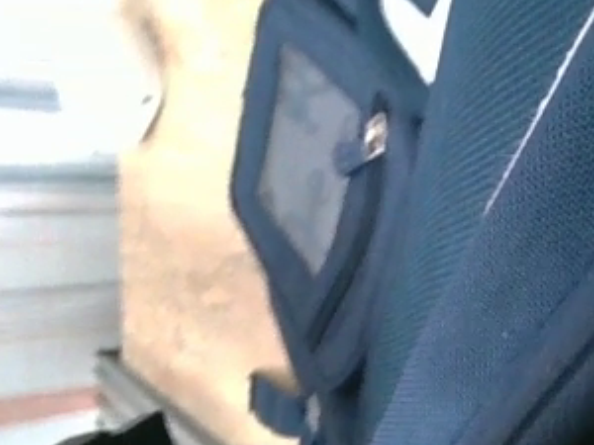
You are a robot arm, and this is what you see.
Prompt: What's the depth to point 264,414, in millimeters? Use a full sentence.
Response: Measured from the camera, point 264,414 is 514 mm away.

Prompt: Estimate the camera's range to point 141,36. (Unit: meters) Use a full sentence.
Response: The estimated depth of point 141,36 from the camera is 0.640 m.

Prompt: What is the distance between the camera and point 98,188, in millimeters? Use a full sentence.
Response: Point 98,188 sits 796 mm from the camera.

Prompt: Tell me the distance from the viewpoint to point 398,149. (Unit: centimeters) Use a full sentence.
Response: Seen from the camera, point 398,149 lies at a depth of 26.4 cm.

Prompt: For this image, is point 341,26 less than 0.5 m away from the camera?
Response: Yep.

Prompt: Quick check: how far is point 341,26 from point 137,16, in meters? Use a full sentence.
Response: Taking depth into account, point 341,26 and point 137,16 are 0.402 m apart.

